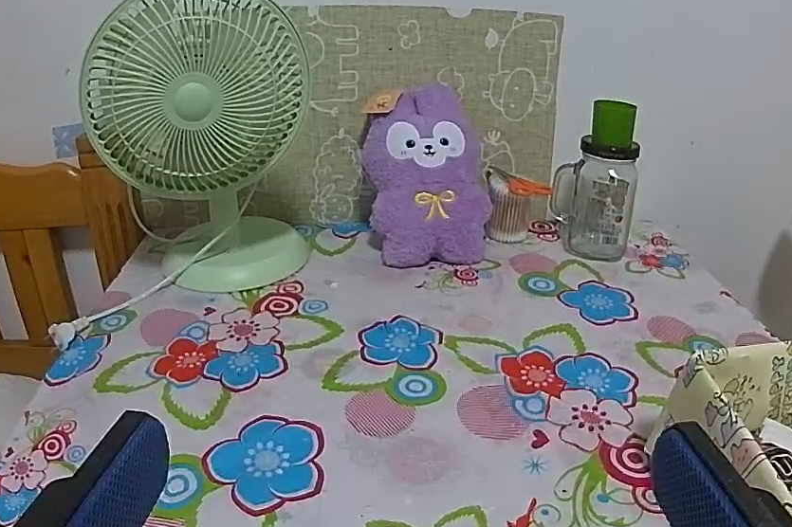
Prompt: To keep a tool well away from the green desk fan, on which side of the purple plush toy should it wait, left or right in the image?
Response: Right.

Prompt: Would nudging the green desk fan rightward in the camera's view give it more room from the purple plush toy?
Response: No.

